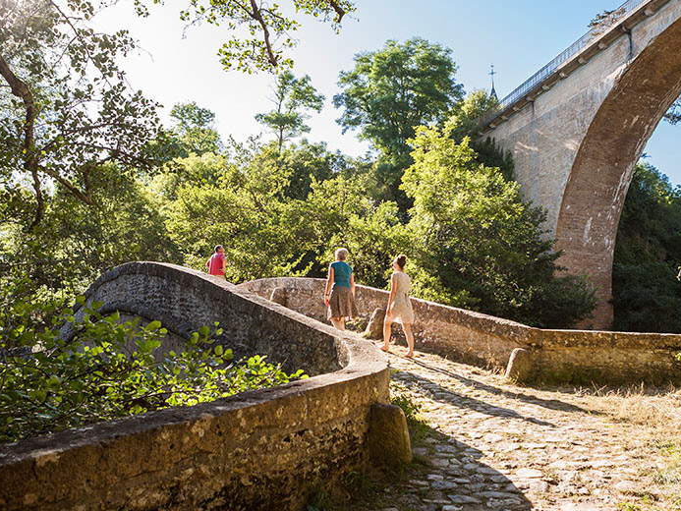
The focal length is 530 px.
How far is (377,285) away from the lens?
15610 millimetres

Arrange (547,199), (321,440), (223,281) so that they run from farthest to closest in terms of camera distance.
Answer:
(547,199), (223,281), (321,440)

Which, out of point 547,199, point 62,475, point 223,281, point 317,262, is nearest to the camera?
point 62,475

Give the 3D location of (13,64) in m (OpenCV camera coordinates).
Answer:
(-4.78, -2.81, 8.28)

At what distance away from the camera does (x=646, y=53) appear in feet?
43.0

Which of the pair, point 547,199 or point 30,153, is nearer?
point 30,153

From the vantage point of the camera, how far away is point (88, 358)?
340cm

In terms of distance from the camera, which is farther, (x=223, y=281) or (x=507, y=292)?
(x=507, y=292)

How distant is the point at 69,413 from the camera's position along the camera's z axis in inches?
119

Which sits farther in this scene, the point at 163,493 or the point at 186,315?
the point at 186,315

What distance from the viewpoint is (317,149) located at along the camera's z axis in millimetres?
28978

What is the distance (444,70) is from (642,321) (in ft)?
49.4

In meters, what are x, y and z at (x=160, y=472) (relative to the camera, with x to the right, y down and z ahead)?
(-0.68, 0.83, 2.10)

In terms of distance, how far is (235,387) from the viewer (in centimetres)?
378

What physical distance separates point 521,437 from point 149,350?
2796mm

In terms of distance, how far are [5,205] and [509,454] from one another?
4.89 meters

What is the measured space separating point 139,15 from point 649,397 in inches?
254

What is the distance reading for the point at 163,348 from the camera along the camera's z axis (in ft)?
26.6

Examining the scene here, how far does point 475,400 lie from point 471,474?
2138 millimetres

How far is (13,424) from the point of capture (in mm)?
2907

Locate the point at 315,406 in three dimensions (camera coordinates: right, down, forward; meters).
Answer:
(-0.13, 0.80, 2.87)

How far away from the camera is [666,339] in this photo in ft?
20.2

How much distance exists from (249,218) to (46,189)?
13.6 m
